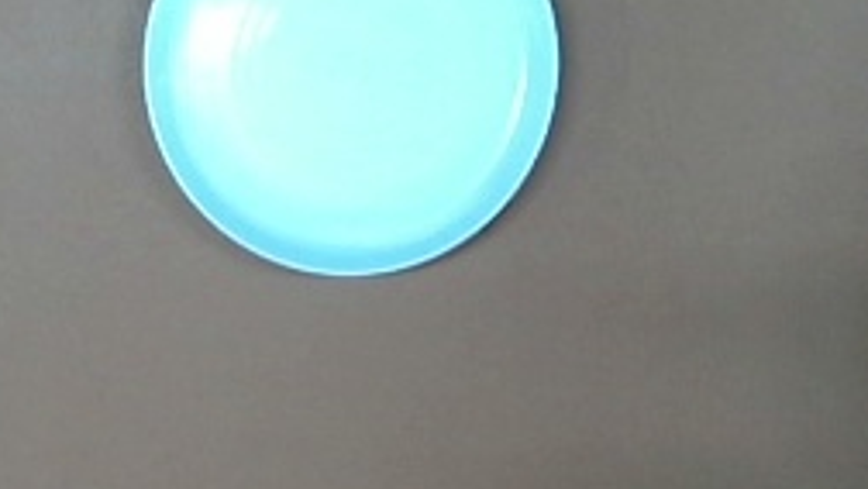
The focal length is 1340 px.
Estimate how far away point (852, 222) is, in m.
0.612
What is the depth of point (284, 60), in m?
0.608
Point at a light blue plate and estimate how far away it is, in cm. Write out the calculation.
Pixel: (356, 29)
Edges: (146, 63), (556, 63)
Size in the image = 556 - 146 = 410 px
Real size ≈ 18.4 cm
Depth = focal length × real size / size in the image = 1340 × 18.4 / 410 = 60.1 cm
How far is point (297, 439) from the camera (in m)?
0.645
